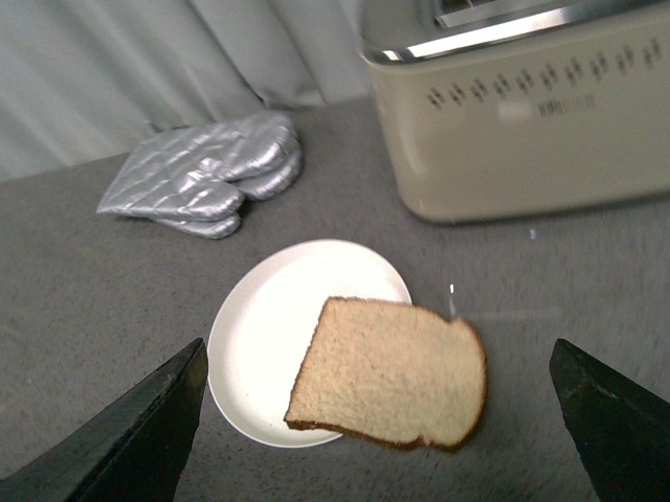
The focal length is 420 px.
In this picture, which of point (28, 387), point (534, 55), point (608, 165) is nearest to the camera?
point (534, 55)

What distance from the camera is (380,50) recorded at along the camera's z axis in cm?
26.3

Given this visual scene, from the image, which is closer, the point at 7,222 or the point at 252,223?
the point at 252,223

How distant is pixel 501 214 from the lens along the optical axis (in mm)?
357

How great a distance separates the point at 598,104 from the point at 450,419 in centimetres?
22.2

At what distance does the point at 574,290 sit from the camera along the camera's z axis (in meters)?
0.322

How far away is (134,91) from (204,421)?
469mm

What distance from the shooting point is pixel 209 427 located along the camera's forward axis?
34.3cm

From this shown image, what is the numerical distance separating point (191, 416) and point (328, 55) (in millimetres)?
524

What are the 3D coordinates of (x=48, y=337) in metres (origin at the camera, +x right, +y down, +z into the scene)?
(-0.322, 0.091, 0.463)

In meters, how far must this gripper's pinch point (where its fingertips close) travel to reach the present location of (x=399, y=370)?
0.205

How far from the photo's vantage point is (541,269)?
339mm

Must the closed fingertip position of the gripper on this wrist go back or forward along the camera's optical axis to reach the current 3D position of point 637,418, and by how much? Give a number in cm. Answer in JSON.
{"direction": "back", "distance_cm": 2.6}

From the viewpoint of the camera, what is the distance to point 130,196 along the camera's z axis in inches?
20.14

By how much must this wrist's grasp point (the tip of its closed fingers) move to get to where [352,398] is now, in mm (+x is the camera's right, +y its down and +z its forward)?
(4, 78, 191)

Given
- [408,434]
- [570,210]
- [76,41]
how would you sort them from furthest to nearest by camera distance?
[76,41], [570,210], [408,434]

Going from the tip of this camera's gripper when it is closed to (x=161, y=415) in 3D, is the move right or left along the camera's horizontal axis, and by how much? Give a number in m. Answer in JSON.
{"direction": "left", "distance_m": 0.041}

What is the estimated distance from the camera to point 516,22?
233 mm

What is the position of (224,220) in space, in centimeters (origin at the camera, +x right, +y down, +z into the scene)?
(-12.3, -4.0, 46.0)

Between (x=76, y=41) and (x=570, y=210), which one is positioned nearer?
(x=570, y=210)

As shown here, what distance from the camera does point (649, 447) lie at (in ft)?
0.237

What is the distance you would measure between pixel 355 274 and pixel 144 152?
36.7 centimetres

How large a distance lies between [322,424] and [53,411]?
291mm

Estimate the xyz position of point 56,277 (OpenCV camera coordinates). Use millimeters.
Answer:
(-353, 28, 521)

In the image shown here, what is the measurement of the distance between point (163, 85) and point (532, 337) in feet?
1.775

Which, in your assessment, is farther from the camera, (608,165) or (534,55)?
(608,165)

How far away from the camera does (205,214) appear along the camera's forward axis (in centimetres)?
45.4
